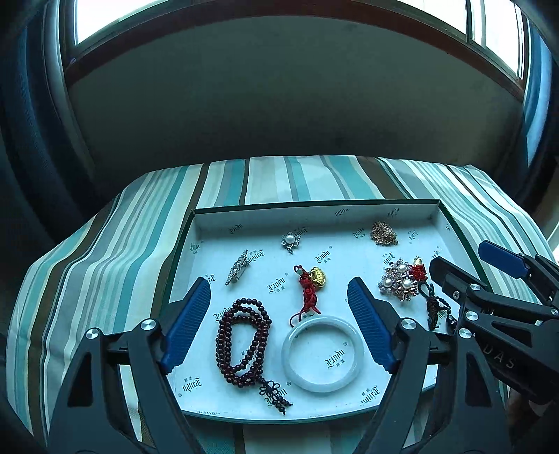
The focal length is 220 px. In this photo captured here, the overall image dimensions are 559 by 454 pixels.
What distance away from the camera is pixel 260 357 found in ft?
0.505

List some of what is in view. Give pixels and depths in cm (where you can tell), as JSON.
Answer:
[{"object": "red-cord gold charm", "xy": [309, 285]}, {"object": "white jade bangle", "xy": [322, 353]}, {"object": "silver bar brooch", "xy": [238, 267], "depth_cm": 21.8}, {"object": "pearl flower pin", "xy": [290, 240], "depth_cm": 24.3}, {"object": "shallow white tray", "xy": [316, 212], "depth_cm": 25.2}, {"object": "dark red bead string", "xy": [241, 343]}]

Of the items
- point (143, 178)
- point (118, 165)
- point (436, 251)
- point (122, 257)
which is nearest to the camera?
point (436, 251)

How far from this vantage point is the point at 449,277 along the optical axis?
0.105m

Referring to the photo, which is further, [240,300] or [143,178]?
[143,178]

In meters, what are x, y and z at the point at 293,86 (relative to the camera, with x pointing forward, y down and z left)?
(0.510, -0.395, -0.038)

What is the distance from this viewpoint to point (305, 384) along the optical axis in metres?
0.136

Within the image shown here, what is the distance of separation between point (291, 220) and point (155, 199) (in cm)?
26.6

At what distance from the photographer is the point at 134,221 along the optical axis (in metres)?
0.311

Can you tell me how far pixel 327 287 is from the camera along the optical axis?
0.681ft

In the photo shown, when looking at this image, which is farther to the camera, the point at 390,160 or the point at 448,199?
the point at 390,160

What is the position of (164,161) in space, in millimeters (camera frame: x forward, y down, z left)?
(635, -222, 392)

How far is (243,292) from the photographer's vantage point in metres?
0.207

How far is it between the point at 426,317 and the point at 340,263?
0.116 m

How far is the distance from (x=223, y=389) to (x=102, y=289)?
0.660ft

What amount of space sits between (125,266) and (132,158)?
0.565m

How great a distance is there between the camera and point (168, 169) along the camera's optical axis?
42.2cm

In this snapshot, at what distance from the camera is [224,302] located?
0.199 meters
